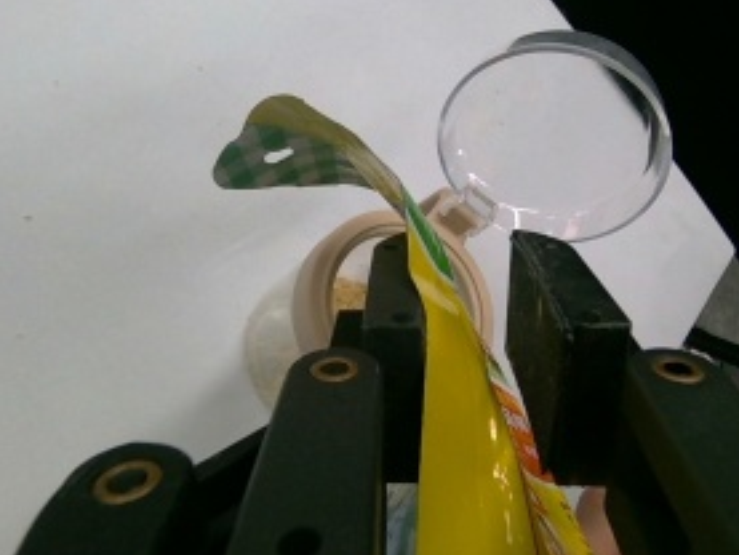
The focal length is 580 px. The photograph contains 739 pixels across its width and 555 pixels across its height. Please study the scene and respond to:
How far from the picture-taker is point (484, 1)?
16.81 inches

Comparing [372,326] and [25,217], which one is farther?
[25,217]

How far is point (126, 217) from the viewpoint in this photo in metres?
0.28

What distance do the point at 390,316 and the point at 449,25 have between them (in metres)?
0.37

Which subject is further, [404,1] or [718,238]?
[718,238]

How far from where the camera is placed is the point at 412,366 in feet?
0.26

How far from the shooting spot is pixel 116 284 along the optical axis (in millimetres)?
266

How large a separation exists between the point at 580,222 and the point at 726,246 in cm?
34.4

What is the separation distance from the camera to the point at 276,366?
283mm

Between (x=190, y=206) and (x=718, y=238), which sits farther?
(x=718, y=238)

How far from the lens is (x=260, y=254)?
0.979 ft

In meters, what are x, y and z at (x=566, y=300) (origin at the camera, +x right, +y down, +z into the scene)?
(0.028, 0.003, 0.082)

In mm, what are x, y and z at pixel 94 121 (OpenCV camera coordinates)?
(-130, -74, 282)

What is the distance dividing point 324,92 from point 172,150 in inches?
3.86

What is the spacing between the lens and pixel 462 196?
0.743 feet

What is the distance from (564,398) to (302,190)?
0.26 metres

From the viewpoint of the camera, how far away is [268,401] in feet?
0.91
